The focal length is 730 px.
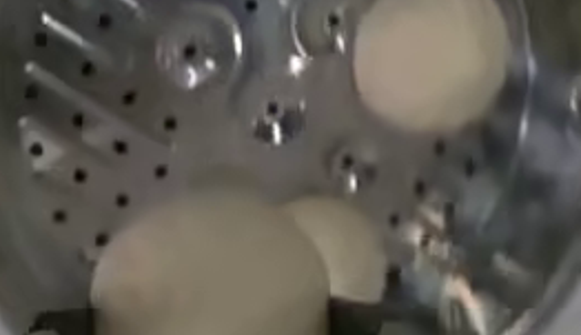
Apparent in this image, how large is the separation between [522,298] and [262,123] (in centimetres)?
15.3

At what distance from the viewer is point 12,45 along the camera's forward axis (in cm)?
32.1

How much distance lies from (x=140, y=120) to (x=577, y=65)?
0.682 ft

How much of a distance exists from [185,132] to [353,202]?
0.321ft

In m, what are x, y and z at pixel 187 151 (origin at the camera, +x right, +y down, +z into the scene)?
(-0.052, -0.008, 0.362)

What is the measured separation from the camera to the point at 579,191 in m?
0.36

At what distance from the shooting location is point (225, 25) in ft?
1.16

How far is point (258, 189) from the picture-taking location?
37.8 centimetres

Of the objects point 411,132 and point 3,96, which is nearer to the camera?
point 3,96

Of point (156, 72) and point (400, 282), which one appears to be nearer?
point (156, 72)

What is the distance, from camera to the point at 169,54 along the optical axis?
1.138 feet

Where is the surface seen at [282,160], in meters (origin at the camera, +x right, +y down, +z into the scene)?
(-0.005, -0.003, 0.378)

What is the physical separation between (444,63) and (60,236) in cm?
20.1

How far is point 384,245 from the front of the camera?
40.1 cm

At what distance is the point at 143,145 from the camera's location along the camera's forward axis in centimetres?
35.5

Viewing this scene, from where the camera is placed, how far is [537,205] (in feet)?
1.25

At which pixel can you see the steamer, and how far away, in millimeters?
(147, 98), 349 millimeters
